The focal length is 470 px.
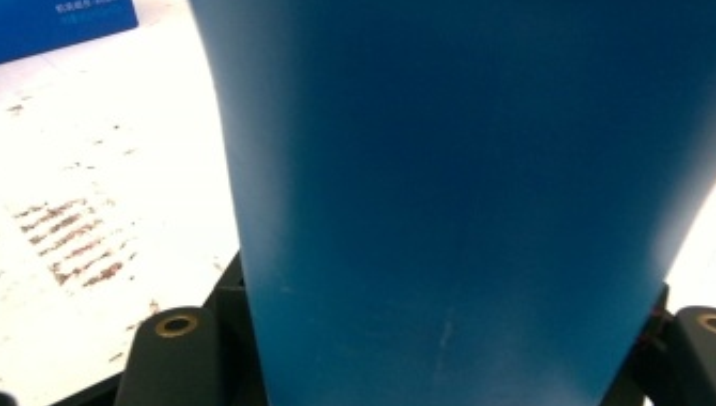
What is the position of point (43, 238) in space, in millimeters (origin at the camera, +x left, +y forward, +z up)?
(145, 218, -16)

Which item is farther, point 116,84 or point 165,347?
point 116,84

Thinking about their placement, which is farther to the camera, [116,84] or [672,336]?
[116,84]

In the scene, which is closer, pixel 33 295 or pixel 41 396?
pixel 41 396

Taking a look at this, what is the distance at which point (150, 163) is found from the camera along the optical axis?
0.863 feet

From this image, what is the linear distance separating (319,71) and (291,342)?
0.132 ft

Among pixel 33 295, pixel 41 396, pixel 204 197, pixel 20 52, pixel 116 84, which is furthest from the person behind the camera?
pixel 20 52

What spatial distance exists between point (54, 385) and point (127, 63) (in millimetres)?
273

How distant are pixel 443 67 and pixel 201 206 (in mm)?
216

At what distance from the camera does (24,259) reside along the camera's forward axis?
0.208m

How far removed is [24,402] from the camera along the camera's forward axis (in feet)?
0.519

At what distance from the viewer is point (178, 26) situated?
422 mm

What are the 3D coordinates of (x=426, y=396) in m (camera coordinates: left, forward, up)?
(-0.009, 0.061, -0.026)

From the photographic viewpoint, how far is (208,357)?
66 mm

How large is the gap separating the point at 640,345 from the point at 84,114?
0.329m

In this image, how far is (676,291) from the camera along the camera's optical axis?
0.194m

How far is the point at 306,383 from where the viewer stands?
0.224 feet

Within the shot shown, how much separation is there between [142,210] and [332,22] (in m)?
0.222

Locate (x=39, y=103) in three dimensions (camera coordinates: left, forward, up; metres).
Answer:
(0.211, 0.315, 0.066)

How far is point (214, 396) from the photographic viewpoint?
0.059 meters

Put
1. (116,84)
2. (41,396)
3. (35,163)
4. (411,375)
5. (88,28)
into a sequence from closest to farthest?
(411,375) < (41,396) < (35,163) < (116,84) < (88,28)

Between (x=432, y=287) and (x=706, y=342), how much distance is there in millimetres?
46

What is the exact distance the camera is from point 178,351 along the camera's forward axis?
6.7 cm
